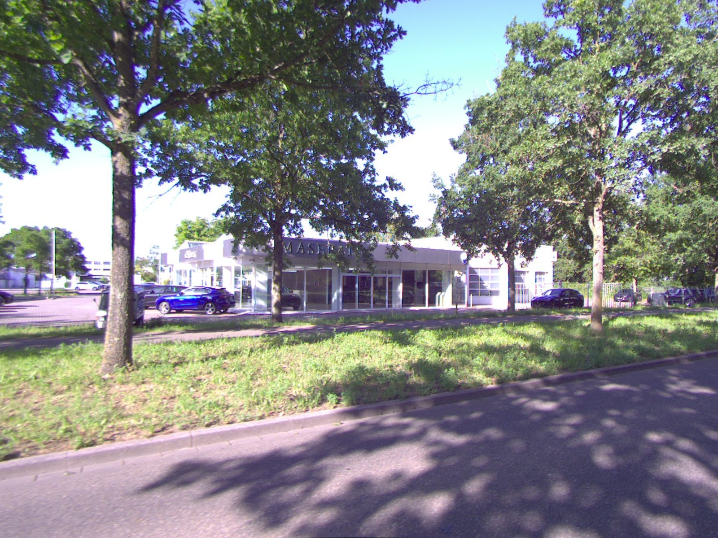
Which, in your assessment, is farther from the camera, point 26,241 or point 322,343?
point 26,241

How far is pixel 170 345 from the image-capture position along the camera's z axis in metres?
8.60

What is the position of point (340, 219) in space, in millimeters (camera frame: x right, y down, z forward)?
(-731, -1848, 17158)

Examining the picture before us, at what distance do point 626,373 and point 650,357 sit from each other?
167cm

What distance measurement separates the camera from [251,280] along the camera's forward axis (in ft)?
91.2

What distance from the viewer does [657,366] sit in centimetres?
795

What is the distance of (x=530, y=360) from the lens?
300 inches

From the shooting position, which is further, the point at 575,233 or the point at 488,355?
the point at 575,233

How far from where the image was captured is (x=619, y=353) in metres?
8.37

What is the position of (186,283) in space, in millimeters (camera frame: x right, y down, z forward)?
(-15482, 1218, 39587)

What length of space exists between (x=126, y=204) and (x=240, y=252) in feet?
76.0

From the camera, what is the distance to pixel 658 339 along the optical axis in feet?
32.5

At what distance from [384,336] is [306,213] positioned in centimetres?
737

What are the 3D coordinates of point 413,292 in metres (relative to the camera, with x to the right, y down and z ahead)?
(5.01, 2.12, 40.45)

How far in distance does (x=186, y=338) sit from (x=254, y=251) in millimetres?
17707

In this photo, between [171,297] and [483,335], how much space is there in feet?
72.1

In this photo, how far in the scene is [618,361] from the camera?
26.3 feet

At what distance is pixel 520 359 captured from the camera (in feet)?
25.4

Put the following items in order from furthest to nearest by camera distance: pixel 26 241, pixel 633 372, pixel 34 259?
pixel 34 259
pixel 26 241
pixel 633 372

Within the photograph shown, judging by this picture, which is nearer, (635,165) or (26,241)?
(635,165)

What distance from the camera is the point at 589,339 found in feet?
33.1

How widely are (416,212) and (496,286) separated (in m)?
28.5

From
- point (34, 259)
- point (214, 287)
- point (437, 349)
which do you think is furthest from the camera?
point (34, 259)
